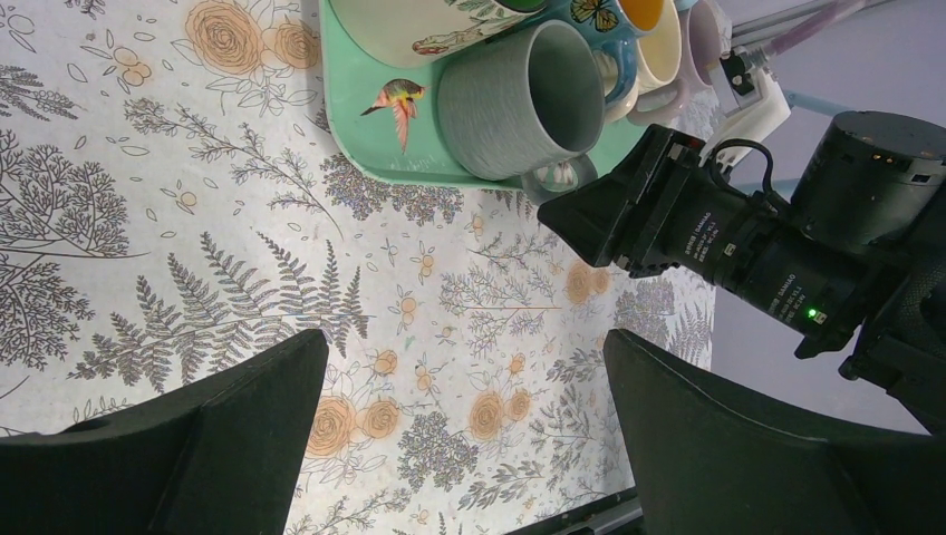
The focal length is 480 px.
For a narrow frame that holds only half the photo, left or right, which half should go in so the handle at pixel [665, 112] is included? right
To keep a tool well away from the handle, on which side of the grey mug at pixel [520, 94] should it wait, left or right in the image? left
